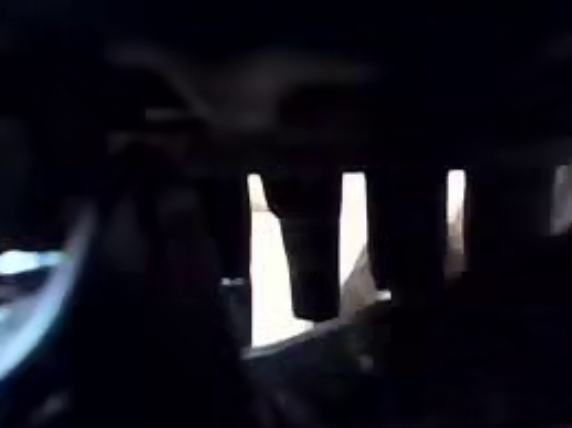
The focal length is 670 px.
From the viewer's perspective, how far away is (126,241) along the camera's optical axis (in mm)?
57

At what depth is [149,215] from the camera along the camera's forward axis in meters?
0.059

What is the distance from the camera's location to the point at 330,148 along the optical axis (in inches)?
2.58

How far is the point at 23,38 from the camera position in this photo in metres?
0.052

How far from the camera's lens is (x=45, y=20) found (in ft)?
0.169

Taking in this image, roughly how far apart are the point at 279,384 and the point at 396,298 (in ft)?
0.087

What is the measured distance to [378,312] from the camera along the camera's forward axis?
0.113 metres

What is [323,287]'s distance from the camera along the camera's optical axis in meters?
0.124

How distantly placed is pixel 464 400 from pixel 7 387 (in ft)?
0.273

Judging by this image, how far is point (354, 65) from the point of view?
56 mm

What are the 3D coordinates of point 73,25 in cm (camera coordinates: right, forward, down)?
(-1.6, 5.2, -1.4)

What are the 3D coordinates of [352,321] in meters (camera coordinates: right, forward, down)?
(0.012, 0.115, 0.019)

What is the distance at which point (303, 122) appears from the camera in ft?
0.203

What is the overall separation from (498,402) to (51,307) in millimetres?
84

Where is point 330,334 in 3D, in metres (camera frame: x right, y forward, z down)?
(0.008, 0.115, 0.021)
